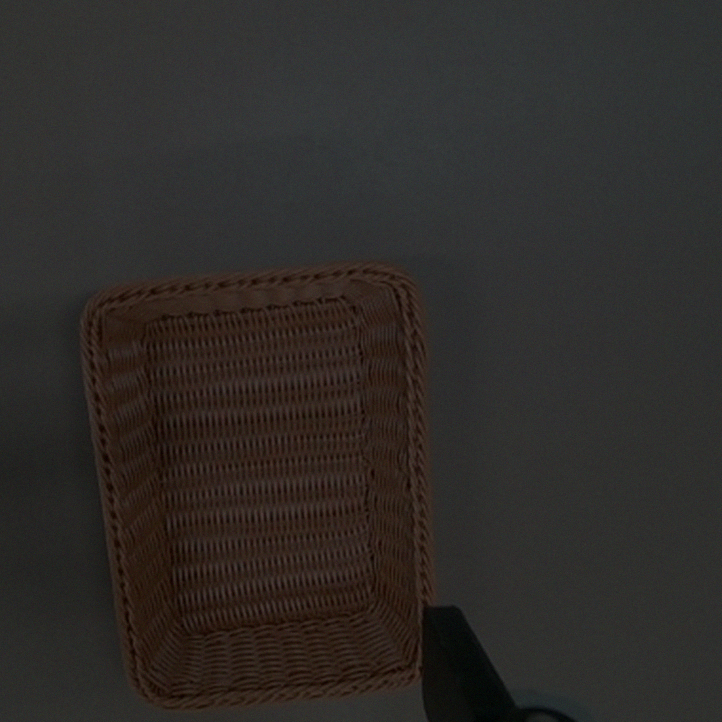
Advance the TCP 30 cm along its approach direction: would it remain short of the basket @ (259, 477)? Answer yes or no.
yes
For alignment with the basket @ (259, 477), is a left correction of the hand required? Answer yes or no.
no
